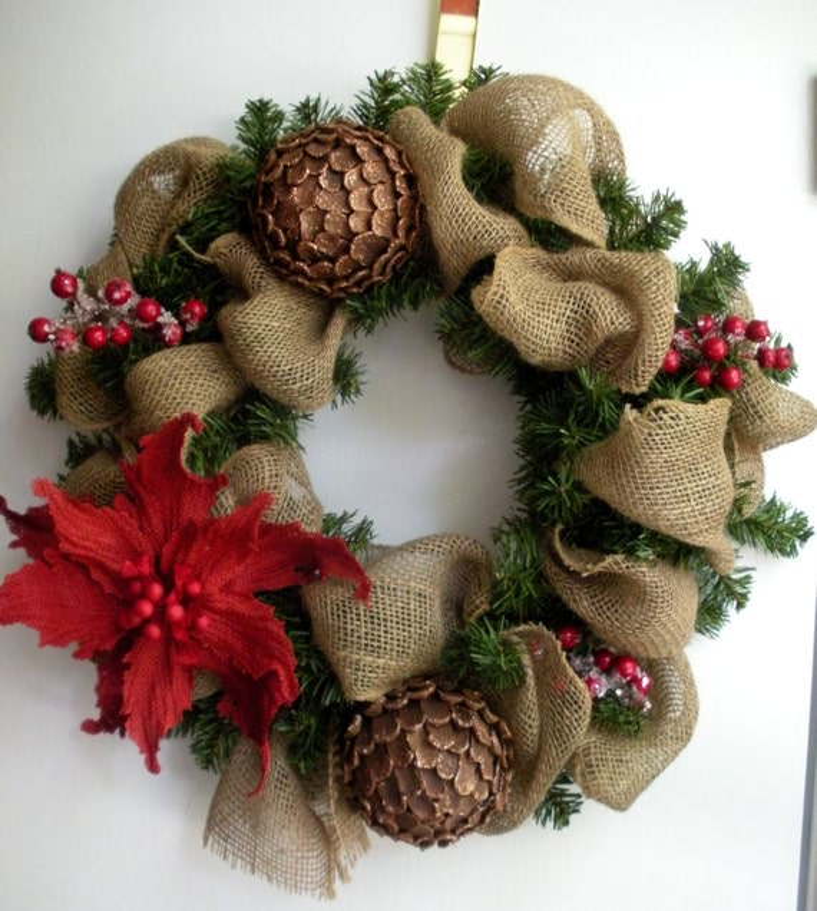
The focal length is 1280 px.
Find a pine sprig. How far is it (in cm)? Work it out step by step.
Position in the image: (559, 804)
Endpoints: (545, 827), (572, 779)
Size in pixels = √((572 - 545)² + (827 - 779)²) = 55 px
Physical size ≈ 3.7 cm
Depth = focal length × physical size / size in pixels = 1280 × 3.7 / 55 = 86.1 cm
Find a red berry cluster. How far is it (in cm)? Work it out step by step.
Position in the image: (109, 316)
Endpoints: (33, 319), (204, 317)
Size in pixels = √((204 - 33)² + (319 - 317)²) = 171 px
Physical size ≈ 11.0 cm
Depth = focal length × physical size / size in pixels = 1280 × 11.0 / 171 = 82.3 cm
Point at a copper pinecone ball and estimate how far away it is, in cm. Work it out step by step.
Position in the image: (336, 208)
Endpoints: (317, 290), (356, 125)
Size in pixels = √((356 - 317)² + (290 - 125)²) = 170 px
Physical size ≈ 10.7 cm
Depth = focal length × physical size / size in pixels = 1280 × 10.7 / 170 = 80.6 cm
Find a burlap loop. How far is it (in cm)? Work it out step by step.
Position in the image: (584, 310)
Endpoints: (473, 290), (672, 326)
Size in pixels = √((672 - 473)² + (326 - 290)²) = 202 px
Physical size ≈ 12.5 cm
Depth = focal length × physical size / size in pixels = 1280 × 12.5 / 202 = 79.2 cm
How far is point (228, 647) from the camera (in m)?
0.799
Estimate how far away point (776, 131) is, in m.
0.917
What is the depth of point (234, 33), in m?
0.923
